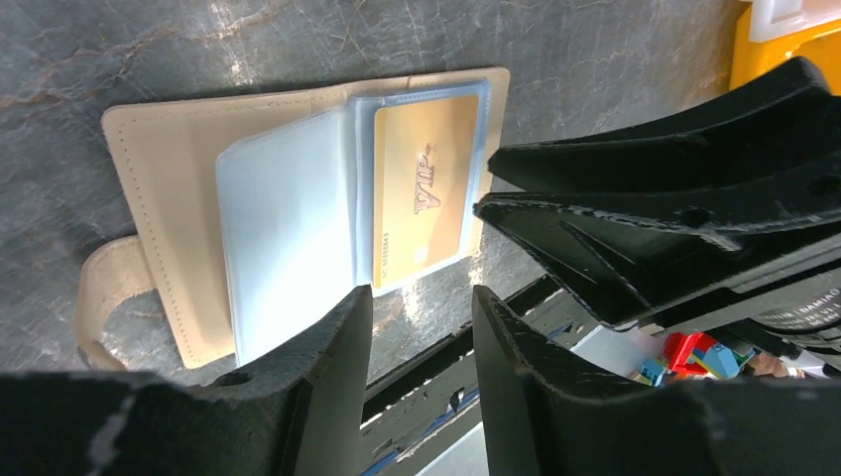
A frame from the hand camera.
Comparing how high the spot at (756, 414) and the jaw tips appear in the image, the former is lower.
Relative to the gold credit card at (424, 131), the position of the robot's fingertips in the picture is lower.
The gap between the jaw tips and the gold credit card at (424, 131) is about 0.068 meters.
